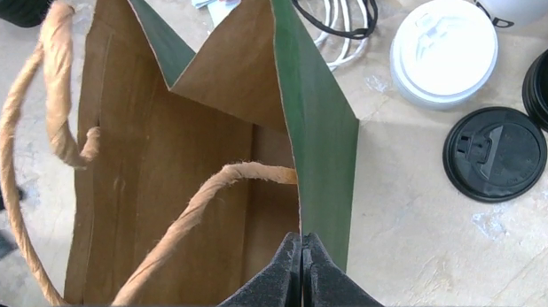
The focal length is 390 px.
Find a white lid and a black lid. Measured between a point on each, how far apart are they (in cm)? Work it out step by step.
White lid: at (443, 53), depth ≈ 33.0 cm
Black lid: at (496, 143), depth ≈ 34.8 cm
Difference across the image ≈ 9.3 cm
Depth difference = 34.8 - 33.0 = 1.8 cm
Total distance = √(difference across the image² + depth difference²) = √(9.3² + 1.8²) = 9.5 cm
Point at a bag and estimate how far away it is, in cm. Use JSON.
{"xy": [192, 112], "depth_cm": 20.7}
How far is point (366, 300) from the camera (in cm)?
8.3
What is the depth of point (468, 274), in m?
0.368
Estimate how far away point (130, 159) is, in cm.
16.6
